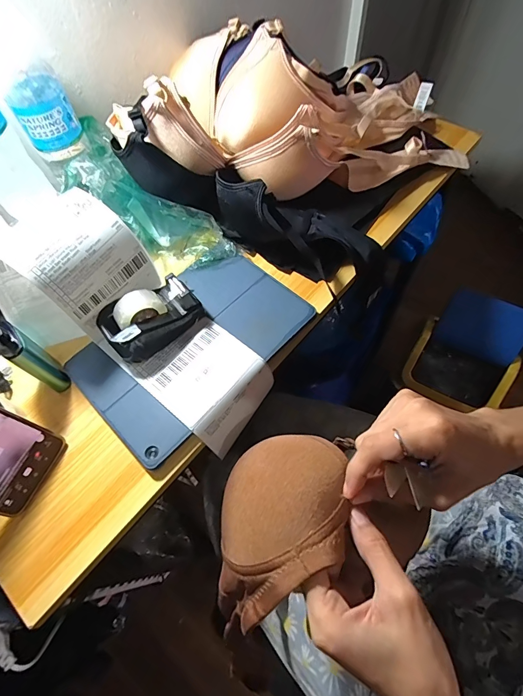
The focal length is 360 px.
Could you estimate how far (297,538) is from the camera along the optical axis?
9.00 inches

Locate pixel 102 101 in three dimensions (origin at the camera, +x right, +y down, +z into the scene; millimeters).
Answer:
(-211, -327, 483)

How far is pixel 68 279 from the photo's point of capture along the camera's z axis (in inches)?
12.99

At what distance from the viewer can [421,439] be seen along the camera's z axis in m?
0.224

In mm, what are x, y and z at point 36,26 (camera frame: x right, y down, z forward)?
(-245, -351, 397)

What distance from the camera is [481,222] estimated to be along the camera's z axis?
1.376 m

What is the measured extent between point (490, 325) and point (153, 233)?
24.00 inches

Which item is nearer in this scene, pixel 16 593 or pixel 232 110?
pixel 16 593

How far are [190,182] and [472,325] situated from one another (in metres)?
0.573

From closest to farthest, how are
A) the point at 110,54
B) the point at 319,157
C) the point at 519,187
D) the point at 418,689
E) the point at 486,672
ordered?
the point at 418,689 < the point at 486,672 < the point at 319,157 < the point at 110,54 < the point at 519,187

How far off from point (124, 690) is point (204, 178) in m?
1.016

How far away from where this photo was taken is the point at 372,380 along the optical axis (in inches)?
45.86

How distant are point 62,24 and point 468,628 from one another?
74.8 centimetres

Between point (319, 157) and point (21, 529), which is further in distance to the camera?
point (319, 157)

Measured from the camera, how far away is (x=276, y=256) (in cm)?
44.7

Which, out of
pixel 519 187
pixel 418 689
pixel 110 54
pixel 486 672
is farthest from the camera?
pixel 519 187

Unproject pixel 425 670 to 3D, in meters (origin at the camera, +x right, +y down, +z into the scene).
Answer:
(0.087, 0.173, 0.195)

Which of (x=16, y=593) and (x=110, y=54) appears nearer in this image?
(x=16, y=593)

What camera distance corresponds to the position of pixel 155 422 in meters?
0.356

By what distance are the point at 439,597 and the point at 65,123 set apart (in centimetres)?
64.8

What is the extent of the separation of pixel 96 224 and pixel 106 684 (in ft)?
3.124

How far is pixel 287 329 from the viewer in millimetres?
396

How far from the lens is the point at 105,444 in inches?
14.37
